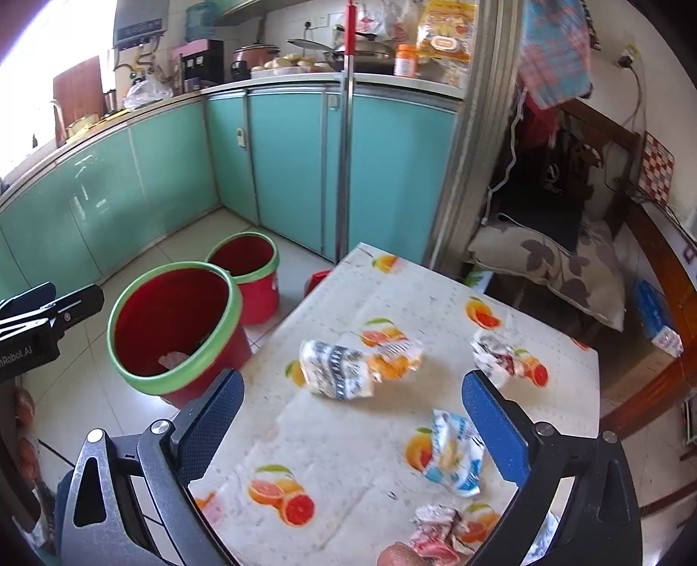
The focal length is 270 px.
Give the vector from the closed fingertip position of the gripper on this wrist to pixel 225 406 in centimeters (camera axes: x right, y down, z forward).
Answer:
(-4.9, 0.7, -3.9)

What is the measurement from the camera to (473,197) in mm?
399

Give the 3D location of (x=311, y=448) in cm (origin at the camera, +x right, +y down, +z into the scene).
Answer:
(-4.2, 17.3, 26.3)

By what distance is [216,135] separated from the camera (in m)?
1.081

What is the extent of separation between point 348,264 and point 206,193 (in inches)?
52.25

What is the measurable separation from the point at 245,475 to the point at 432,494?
208mm

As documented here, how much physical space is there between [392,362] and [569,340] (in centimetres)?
37.2

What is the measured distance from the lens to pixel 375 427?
0.285m

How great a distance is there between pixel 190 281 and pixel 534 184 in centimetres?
112.5

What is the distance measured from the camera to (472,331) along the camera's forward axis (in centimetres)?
38.7

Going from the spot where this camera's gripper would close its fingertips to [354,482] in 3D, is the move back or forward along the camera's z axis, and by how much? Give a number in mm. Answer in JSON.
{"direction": "forward", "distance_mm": 109}

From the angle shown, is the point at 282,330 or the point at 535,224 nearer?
the point at 282,330

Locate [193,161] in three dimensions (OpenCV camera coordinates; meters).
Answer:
(-0.849, -0.723, 1.154)

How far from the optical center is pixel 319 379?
30.3 centimetres

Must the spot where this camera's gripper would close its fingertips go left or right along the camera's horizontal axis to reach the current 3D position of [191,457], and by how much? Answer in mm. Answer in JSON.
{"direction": "left", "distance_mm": 50}

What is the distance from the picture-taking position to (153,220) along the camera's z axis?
1129 mm

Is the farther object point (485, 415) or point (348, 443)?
point (348, 443)

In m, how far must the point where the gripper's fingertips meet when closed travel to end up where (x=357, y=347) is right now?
0.235

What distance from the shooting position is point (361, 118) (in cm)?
65.0

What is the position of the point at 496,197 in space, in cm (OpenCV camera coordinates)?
(43.2, -28.3, 66.7)

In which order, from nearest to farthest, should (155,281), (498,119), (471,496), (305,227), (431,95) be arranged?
(471,496)
(498,119)
(155,281)
(431,95)
(305,227)

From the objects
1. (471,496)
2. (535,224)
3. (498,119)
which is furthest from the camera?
(535,224)

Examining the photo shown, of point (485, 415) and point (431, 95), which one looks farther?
point (431, 95)

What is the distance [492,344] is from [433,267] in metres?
0.260

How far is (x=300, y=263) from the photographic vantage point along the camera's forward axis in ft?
3.750

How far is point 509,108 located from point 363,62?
60.8 centimetres

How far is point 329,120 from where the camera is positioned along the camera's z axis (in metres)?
0.713
